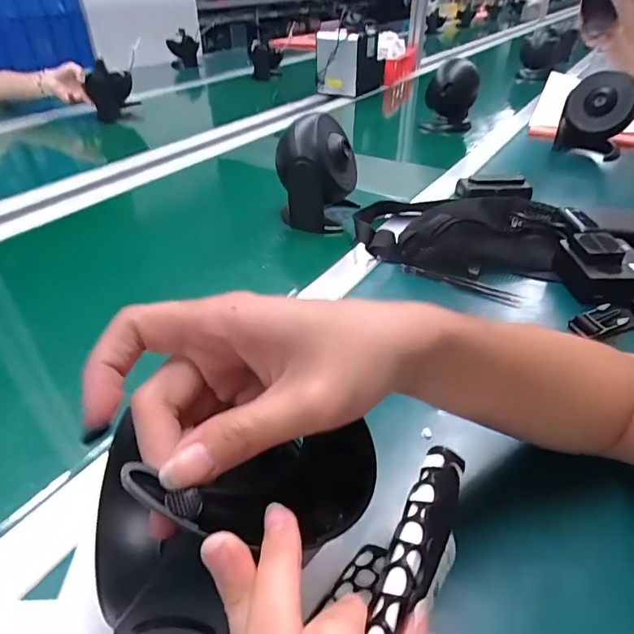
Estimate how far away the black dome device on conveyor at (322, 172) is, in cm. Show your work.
Edge pixels: (310, 113), (324, 233)
Physical span ≈ 16.1 cm
Span in pixels = sqrt((324 - 310)^2 + (233 - 113)^2) = 121 px
Focal length ≈ 460 px
Distance = focal length * physical span / span in pixels = 460 * 16.1 / 121 = 61.2 cm
